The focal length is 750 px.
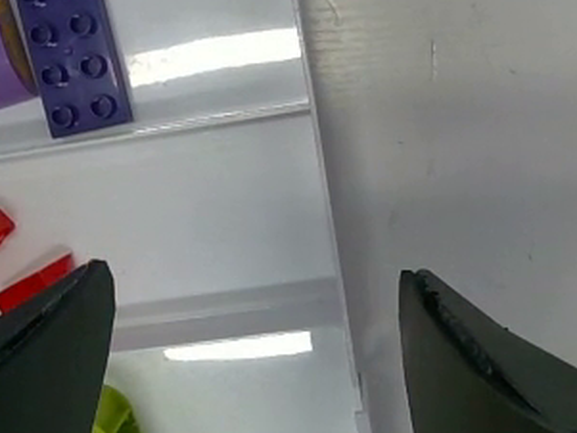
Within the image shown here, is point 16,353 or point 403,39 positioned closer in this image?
point 16,353

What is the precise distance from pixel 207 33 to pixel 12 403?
21.6 centimetres

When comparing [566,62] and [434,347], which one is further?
[566,62]

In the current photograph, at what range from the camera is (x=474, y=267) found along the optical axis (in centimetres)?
30.3

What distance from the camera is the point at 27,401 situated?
0.341 feet

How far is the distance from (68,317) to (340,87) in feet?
0.64

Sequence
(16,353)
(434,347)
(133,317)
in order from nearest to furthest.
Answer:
(16,353)
(434,347)
(133,317)

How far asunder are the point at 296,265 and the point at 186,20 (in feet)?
0.35

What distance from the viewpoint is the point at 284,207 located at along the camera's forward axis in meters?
0.30

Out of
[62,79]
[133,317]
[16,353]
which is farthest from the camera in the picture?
[133,317]

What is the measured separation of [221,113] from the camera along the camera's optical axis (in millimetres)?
297

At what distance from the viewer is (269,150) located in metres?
0.30

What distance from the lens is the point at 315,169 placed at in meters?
0.30

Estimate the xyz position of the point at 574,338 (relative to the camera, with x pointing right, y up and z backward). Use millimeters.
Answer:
(115, -49, -305)

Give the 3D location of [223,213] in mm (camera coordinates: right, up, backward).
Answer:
(-26, 1, -303)

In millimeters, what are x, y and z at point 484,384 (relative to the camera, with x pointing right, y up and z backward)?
(23, -20, -90)

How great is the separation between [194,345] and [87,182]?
8.0 centimetres

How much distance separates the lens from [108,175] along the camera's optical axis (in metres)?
0.30

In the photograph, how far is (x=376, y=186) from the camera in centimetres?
30.0

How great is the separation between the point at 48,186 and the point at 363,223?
12.9 cm

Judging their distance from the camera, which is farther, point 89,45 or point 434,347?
point 89,45

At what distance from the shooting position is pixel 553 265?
30.0 centimetres

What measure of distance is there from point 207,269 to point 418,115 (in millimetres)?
105
